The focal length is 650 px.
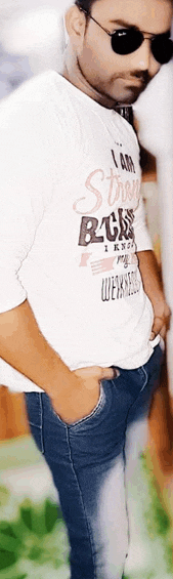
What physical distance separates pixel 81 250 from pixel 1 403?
0.32 m

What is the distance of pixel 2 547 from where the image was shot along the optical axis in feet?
3.95

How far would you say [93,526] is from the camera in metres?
1.14

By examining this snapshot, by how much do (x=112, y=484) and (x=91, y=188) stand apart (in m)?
0.52

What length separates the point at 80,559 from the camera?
1175 mm

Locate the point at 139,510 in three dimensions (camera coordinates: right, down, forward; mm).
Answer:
(105, 434, 1260)

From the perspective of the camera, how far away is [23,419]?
3.85 ft

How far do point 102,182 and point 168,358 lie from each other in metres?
0.40

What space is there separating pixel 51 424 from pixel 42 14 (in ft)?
2.22

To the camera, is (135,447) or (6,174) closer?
(6,174)

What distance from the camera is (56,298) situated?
42.3 inches

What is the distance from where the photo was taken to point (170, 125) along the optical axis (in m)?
1.20

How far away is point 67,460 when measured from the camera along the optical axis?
1.10 meters

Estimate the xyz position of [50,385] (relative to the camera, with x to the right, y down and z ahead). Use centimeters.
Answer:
(-6, 15, 104)

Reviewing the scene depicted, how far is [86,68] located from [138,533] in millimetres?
868

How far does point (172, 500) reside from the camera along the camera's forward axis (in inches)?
51.4

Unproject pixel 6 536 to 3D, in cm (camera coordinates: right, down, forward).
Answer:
(-15, 47, 121)

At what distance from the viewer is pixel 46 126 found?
3.25ft

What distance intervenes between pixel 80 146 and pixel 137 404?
19.1 inches

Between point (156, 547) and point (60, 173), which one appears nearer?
point (60, 173)

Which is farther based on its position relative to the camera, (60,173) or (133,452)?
(133,452)
